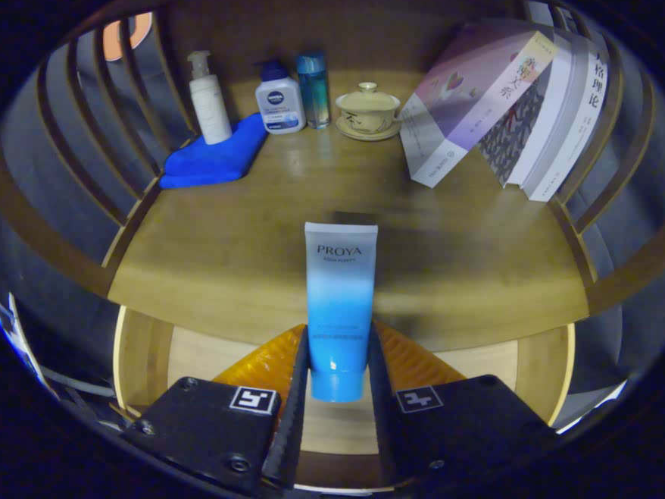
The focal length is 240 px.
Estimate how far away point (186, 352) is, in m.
0.24
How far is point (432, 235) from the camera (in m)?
0.24
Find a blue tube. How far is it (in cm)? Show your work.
Pixel: (340, 302)
Edge pixels: (307, 312), (371, 315)
Span in pixels = sqrt((371 - 307)**2 + (315 - 312)**2) = 64 px
Physical span ~ 3.4 cm
Distance from the camera = focal length * physical span / span in pixels = 240 * 3.4 / 64 = 12.8 cm
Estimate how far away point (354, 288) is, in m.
0.12
